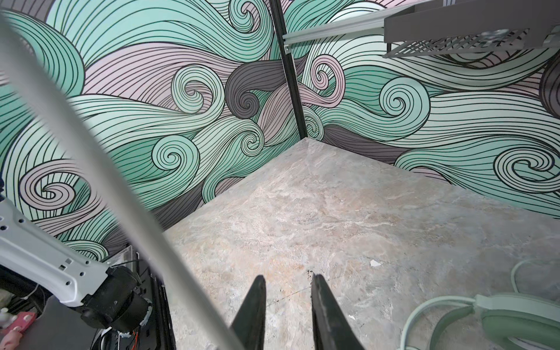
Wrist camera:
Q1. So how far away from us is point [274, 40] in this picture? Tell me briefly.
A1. The depth at point [274, 40] is 0.764 m.

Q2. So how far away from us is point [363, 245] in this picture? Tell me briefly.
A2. The depth at point [363, 245] is 0.461 m.

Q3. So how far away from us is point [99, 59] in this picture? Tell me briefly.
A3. The depth at point [99, 59] is 0.507 m.

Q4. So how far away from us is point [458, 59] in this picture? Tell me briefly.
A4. The depth at point [458, 59] is 0.420 m.

